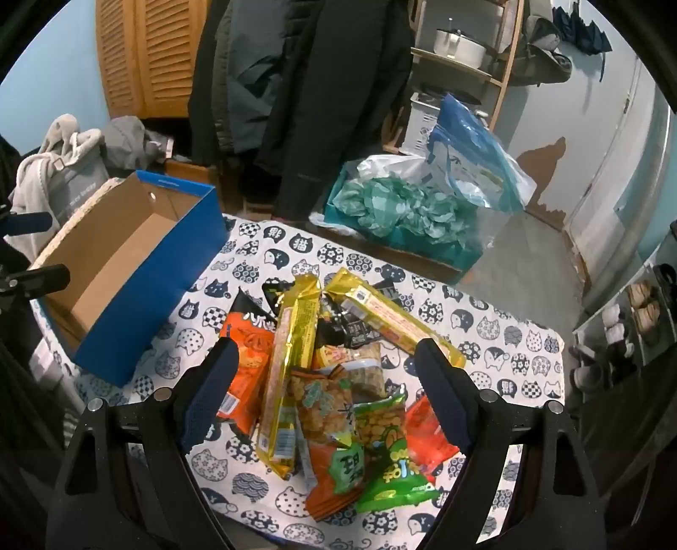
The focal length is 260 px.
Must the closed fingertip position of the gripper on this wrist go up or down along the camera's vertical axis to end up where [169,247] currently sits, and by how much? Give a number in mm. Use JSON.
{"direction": "up", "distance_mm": 71}

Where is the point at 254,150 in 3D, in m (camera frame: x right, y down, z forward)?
(-0.202, -0.337, 0.637)

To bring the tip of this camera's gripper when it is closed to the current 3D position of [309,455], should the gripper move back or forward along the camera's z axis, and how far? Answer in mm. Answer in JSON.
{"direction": "forward", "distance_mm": 81}

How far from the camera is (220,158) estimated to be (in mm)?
658

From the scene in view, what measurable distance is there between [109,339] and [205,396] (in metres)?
0.265

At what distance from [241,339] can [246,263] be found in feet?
0.492

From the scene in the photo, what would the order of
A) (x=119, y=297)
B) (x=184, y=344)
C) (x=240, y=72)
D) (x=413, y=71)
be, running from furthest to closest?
(x=413, y=71) → (x=240, y=72) → (x=184, y=344) → (x=119, y=297)

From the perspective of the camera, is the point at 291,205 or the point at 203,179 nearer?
the point at 291,205

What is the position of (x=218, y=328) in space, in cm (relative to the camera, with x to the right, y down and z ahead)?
(-14.6, 7.4, 32.2)

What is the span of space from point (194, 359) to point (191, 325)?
5.0 cm

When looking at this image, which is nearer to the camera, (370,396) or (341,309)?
(370,396)

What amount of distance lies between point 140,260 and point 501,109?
3.844 ft

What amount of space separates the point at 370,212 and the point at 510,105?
0.800 metres

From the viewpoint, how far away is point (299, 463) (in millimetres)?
225

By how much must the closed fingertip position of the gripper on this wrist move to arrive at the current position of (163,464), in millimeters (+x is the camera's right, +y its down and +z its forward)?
(-43, 12, -86)

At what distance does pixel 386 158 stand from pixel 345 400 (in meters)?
0.530

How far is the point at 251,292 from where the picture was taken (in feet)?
1.199

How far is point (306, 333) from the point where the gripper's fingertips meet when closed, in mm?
138

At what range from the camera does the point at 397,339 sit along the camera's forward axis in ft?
1.066

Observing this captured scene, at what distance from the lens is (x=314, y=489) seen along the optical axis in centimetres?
19.1

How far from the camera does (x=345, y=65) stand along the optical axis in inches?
13.87

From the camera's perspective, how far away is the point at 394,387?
1.044 ft

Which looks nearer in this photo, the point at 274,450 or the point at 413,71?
the point at 274,450

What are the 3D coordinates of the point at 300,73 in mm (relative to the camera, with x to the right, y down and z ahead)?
(-63, -456, 464)

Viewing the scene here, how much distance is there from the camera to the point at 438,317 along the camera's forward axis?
0.372m

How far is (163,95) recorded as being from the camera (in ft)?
2.033

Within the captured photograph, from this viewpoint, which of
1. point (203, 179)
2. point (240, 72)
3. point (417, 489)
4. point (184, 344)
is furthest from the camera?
point (203, 179)
